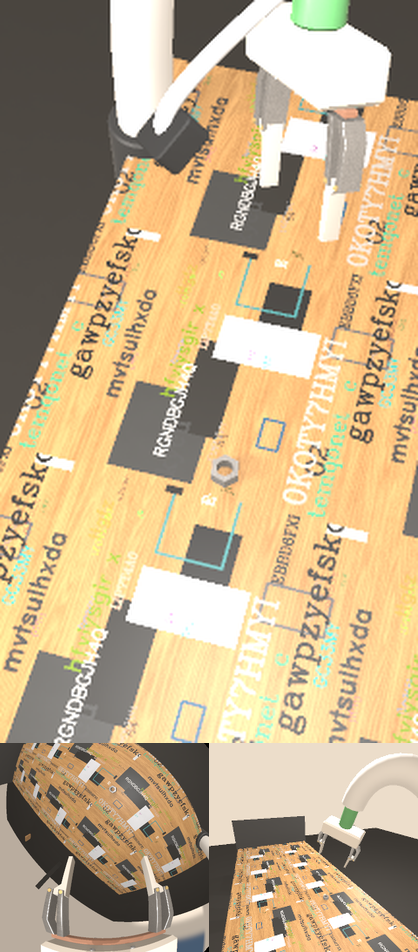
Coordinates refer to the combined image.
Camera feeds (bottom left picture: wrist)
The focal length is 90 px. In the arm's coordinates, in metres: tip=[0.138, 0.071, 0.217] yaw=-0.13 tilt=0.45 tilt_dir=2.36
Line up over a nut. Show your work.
Nut: pixel (110, 789)
Spot straight below the gripper: (128, 816)
Offset right in the image ≈ -0.074 m
Offset up in the image ≈ 0.102 m
Image right, in the arm's axes = (cos(yaw), sin(yaw)) = (cos(-0.13), sin(-0.13)) = (0.992, -0.130)
Image up, in the arm's axes = (-sin(yaw), cos(yaw)) = (0.130, 0.992)
Move = offset right × image right + offset up × image up = -0.074 × (0.992, -0.130) + 0.102 × (0.130, 0.992) = (-0.060, 0.111) m
Goal = tip + move = (0.138, 0.071) + (-0.060, 0.111) = (0.078, 0.182) m
Length of the move = √((-0.060)² + 0.111²) = 0.126 m
Lined up already (within 0.02 m)? 0.126 ≥ 0.02, so no
